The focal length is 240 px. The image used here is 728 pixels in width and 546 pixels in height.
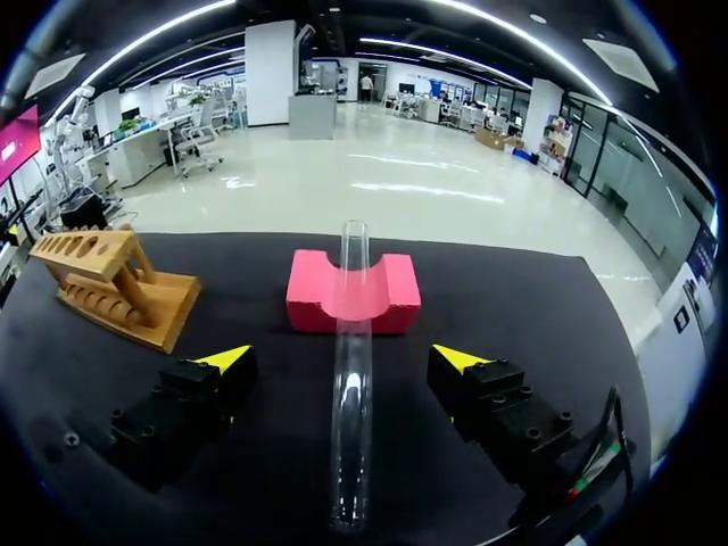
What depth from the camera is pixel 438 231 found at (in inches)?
68.11

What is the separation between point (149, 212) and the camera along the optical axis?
170.2 centimetres

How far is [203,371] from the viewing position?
67mm

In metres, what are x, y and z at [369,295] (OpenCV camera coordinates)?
(0.012, 0.019, 0.151)

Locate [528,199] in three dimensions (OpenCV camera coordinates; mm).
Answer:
(2422, -888, 2511)

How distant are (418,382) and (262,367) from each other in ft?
0.325

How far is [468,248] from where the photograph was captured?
0.243 meters

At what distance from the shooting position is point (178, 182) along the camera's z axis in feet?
7.096

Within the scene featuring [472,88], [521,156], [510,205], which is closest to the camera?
[510,205]

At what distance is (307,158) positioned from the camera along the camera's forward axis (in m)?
2.648

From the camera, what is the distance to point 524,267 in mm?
229

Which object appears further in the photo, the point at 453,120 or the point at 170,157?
the point at 453,120

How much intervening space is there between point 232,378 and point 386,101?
6.509 meters

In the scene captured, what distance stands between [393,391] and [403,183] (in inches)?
95.01

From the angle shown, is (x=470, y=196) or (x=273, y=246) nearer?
(x=273, y=246)

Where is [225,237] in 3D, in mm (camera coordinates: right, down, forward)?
(-129, -29, 227)

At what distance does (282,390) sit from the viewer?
126mm

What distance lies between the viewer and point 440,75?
15.033ft

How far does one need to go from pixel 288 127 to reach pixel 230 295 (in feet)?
15.099

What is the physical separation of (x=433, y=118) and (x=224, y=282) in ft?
20.977

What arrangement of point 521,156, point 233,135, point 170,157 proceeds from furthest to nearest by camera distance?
point 521,156 > point 233,135 > point 170,157

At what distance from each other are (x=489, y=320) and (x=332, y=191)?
202.6 centimetres

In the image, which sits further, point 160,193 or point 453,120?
point 453,120
